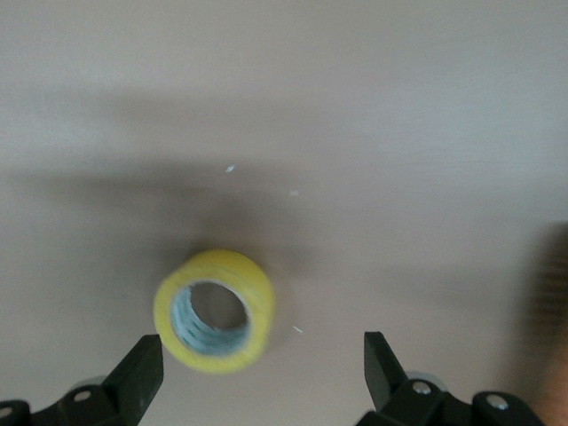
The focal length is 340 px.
Please tell me the depth of the spot at (x=346, y=310) as seen from the camera.
Roughly 34.9cm.
What is the true 3D distance from the spot at (x=419, y=193) to the spot at (x=79, y=325)?
approx 38.5cm
am i right that the spot at (x=273, y=318) is further from camera than the spot at (x=401, y=408)
Reply YES or NO.
YES
How far from the camera would you say the spot at (x=282, y=198) is?
Its depth is about 33.4cm.
The spot at (x=419, y=193) or the spot at (x=79, y=325), farther from camera?
The spot at (x=79, y=325) lies farther out.
How far away does the spot at (x=180, y=23) sit from the point where this was shot?
Roughly 31.2cm.
Estimate the real-world distance between the spot at (x=180, y=23) and the spot at (x=282, y=198).
I'd say 18.6cm.
